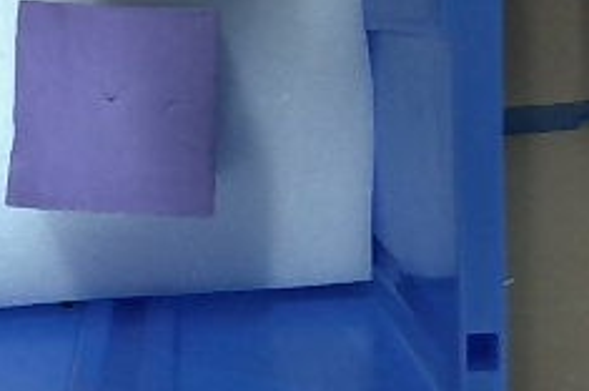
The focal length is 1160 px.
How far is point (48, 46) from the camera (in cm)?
33.4
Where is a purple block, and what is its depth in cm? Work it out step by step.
Location: (114, 106)
Edge pixels: (109, 215), (120, 7)
Size in the image = sqrt((120 - 109)^2 + (215 - 7)^2) = 208 px
Real size: about 6.0 cm
Depth = focal length * real size / size in the image = 1160 * 6.0 / 208 = 33.5 cm
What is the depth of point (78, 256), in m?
0.40
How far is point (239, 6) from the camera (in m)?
0.38
